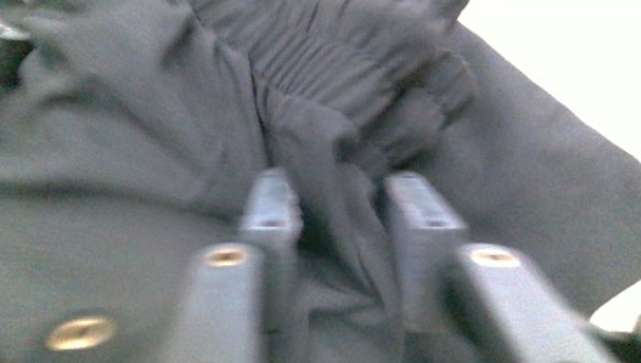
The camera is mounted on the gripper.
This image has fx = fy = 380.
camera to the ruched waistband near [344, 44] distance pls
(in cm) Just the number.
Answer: 11.6
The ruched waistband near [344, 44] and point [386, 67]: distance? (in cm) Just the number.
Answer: 1.5
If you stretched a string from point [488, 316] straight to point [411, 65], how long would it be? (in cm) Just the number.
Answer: 7.9
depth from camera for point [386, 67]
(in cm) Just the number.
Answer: 11.5
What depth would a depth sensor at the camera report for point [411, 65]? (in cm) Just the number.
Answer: 11.6
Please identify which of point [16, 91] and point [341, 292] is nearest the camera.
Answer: point [341, 292]
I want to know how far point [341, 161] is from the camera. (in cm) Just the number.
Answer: 11.2
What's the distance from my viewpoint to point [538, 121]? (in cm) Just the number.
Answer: 12.7
